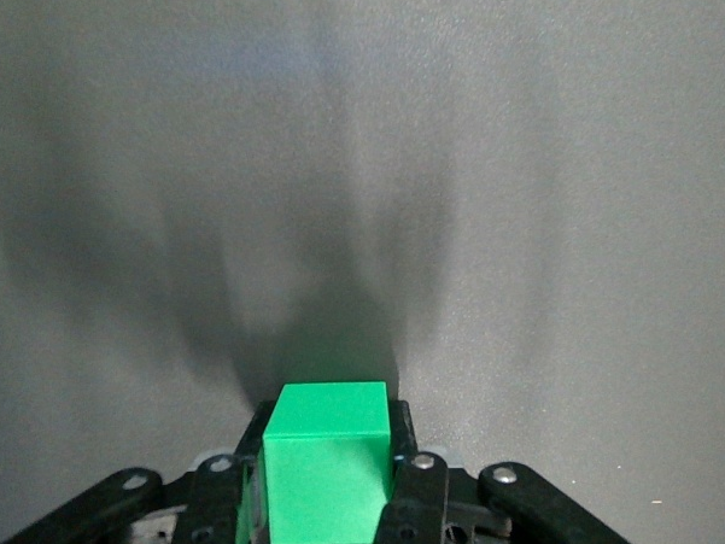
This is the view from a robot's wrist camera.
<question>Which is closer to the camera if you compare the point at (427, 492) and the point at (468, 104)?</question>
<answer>the point at (427, 492)</answer>
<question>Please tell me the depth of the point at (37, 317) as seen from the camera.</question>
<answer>about 15.3 cm</answer>
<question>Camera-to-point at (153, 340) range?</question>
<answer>about 15.7 cm</answer>
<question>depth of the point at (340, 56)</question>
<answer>about 13.6 cm</answer>
